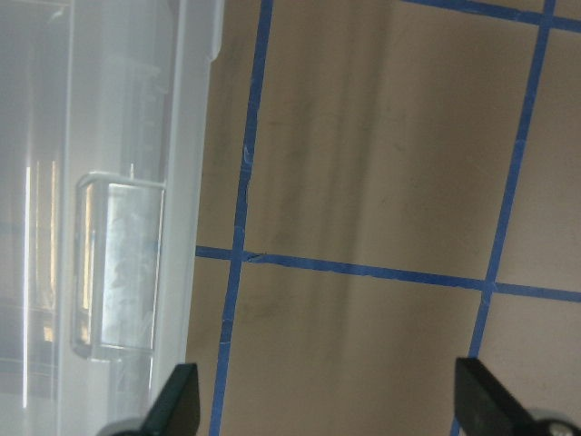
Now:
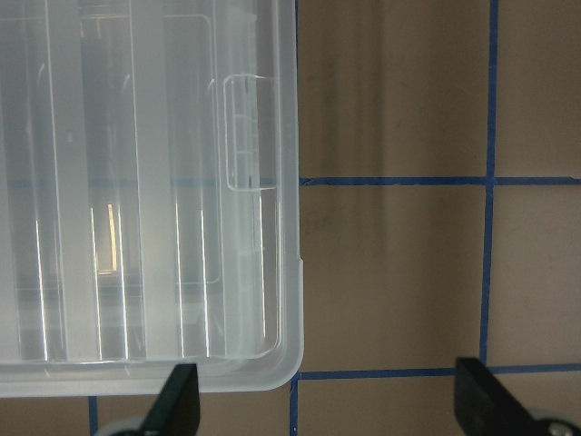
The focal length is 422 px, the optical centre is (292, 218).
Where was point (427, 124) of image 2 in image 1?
[421, 205]
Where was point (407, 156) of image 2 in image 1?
[388, 242]
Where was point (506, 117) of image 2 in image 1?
[524, 209]
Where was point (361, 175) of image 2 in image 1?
[325, 258]
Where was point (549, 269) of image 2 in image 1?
[540, 399]
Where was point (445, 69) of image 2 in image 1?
[457, 136]
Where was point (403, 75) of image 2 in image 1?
[401, 136]
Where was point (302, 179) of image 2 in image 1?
[247, 253]
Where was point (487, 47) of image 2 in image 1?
[518, 115]
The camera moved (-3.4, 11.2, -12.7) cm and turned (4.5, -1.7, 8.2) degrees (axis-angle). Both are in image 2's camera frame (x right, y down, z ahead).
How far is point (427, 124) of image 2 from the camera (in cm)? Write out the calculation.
Same point in image 1: (421, 205)
Lens distortion: small
Corrected for the turn = (421, 205) rotated by (-4.5, 1.7, -8.2) degrees = (434, 219)
Shift in y = 219 − 124 = 95 px
Pixels from centre = 219 − 218 = 1 px
Depth = (focal length × move down − pixels from centre × move ahead) / shift = (422 × 11.2 − 1 × (-12.7)) / 95 = (4726.4 − (-12.7)) / 95 = 4739.1 / 95 = 49.9 cm
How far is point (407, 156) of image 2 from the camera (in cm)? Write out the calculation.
Same point in image 1: (388, 242)
Lens distortion: small
Corrected for the turn = (388, 242) rotated by (-4.5, 1.7, -8.2) degrees = (407, 261)
Shift in y = 261 − 156 = 105 px
Pixels from centre = 261 − 218 = 43 px
Depth = (focal length × move down − pixels from centre × move ahead) / shift = (422 × 11.2 − 43 × (-12.7)) / 105 = (4726.4 − (-546.1)) / 105 = 5272.5 / 105 = 50.2 cm
